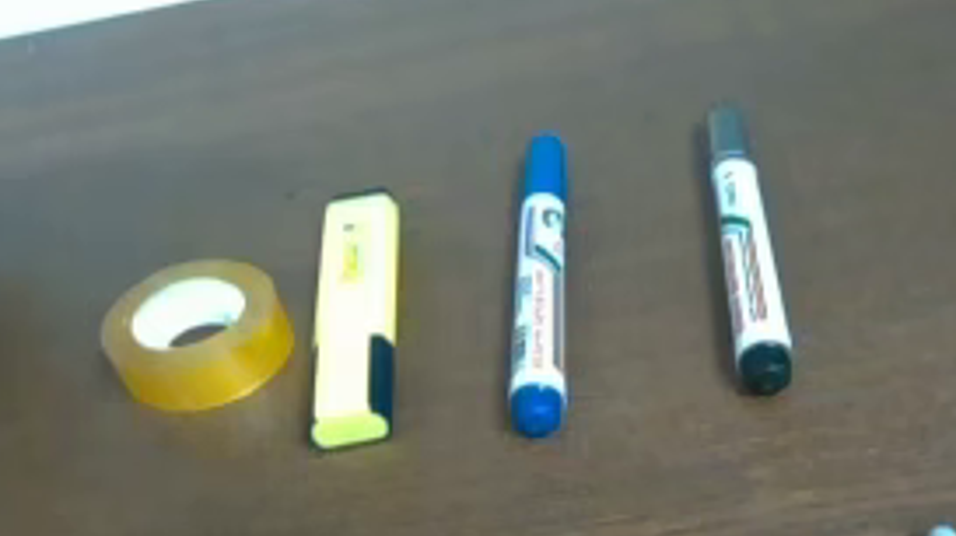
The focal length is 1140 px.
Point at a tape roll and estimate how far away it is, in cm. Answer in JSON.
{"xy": [187, 373], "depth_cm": 34.6}
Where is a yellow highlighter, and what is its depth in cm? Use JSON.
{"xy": [358, 278], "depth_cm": 36.8}
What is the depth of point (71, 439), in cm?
35.1
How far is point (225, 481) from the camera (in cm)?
32.8
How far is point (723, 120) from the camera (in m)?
0.408
